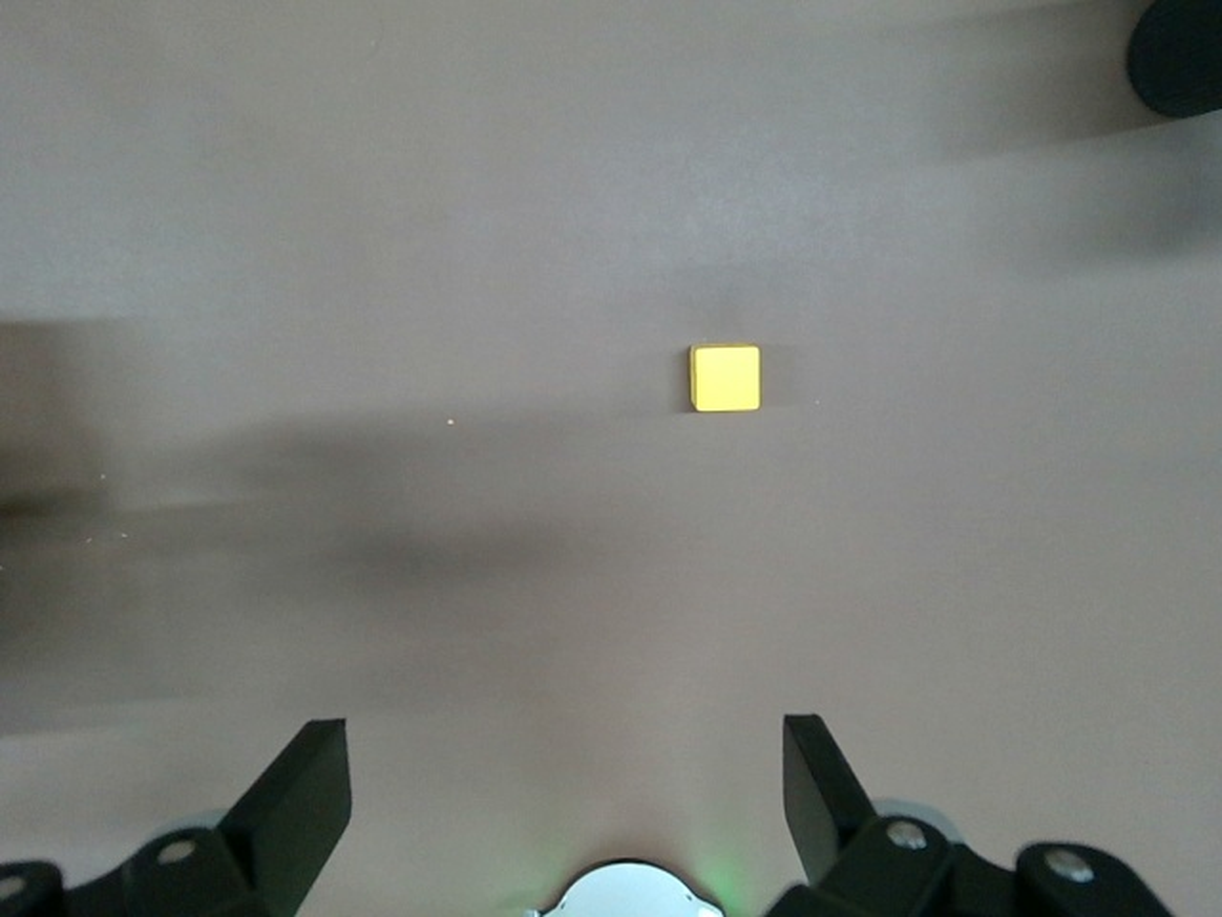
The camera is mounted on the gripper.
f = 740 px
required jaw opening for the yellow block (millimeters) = 52
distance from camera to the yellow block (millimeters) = 576
